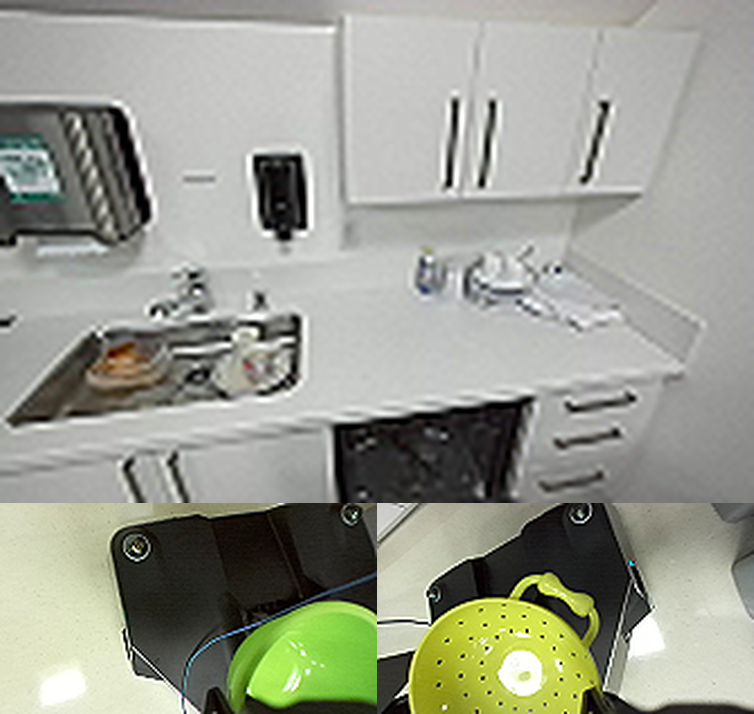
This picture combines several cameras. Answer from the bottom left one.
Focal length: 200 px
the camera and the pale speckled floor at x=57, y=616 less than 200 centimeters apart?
Yes.
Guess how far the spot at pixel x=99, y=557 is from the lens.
Approximately 69.6 centimeters.
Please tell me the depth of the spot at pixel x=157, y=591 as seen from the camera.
Approximately 41.5 centimeters.
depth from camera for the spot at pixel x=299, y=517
Approximately 49.9 centimeters.
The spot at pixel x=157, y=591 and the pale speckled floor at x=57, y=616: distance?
Approximately 45.6 centimeters.
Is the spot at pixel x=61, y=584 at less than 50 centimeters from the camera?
No.
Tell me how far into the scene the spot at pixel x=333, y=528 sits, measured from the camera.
Approximately 50.7 centimeters.
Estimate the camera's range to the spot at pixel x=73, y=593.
Approximately 68.1 centimeters.
